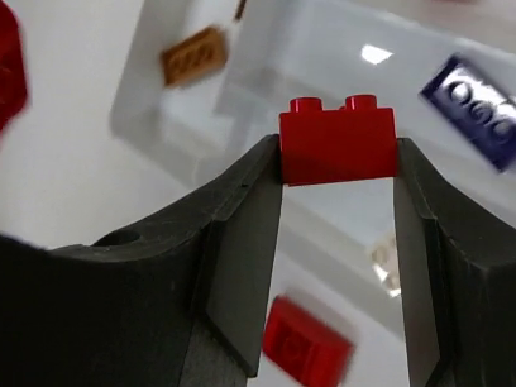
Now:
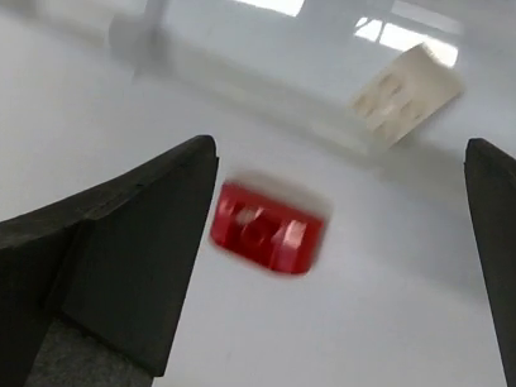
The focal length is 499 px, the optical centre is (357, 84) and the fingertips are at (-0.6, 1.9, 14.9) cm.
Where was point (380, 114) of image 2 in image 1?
[388, 267]
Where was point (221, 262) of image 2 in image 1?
[267, 368]
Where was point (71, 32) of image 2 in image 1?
[170, 165]
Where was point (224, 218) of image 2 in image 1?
[271, 330]
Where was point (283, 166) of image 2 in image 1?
[322, 291]
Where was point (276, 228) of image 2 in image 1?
[309, 346]
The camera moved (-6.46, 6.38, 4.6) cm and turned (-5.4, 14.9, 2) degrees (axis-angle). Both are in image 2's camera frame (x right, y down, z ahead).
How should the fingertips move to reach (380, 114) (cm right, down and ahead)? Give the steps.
Same point in image 1: (388, 267)
Lens distortion: small
Corrected for the turn = (388, 267) rotated by (5.4, -14.9, -2) degrees = (263, 219)
Parallax in x = 263 - 380 = -117 px
Pixels from centre = 263 - 357 = -94 px
Depth = (focal length · move right - pixels from centre · move ahead) / parallax = (499 · (-6.46) - (-94) · 4.6) / (-117) = (-3223.54 - (-432.4)) / (-117) = -2791.14 / (-117) = 23.9 cm
Right of the camera = (x - centre x) · depth / focal length = (380 - 357) · 23.9 / 499 = 1.1 cm
Down from the camera = (y - centre y) · depth / focal length = (114 - 84) · 23.9 / 499 = 1.4 cm
Offset = (right, down, depth) - fingertips = (1.1, 1.4, 23.9) - (-0.6, 1.9, 14.9) = (1.7, -0.5, 9.0) cm
Would the fingertips close on that exact spot? no
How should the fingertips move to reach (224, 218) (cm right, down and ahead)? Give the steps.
Same point in image 1: (271, 330)
Lens distortion: small
Corrected for the turn = (271, 330) rotated by (5.4, -14.9, -2) degrees = (143, 296)
Parallax in x = 143 - 224 = -81 px
Pixels from centre = 143 - 357 = -214 px
Depth = (focal length · move right - pixels from centre · move ahead) / parallax = (499 · (-6.46) - (-214) · 4.6) / (-81) = (-3223.54 - (-984.4)) / (-81) = -2239.14 / (-81) = 27.6 cm
Right of the camera = (x - centre x) · depth / focal length = (224 - 357) · 27.6 / 499 = -7.4 cm
Down from the camera = (y - centre y) · depth / focal length = (218 - 84) · 27.6 / 499 = 7.4 cm
Offset = (right, down, depth) - fingertips = (-7.4, 7.4, 27.6) - (-0.6, 1.9, 14.9) = (-6.8, 5.5, 12.7) cm
Would the fingertips close on that exact spot? no
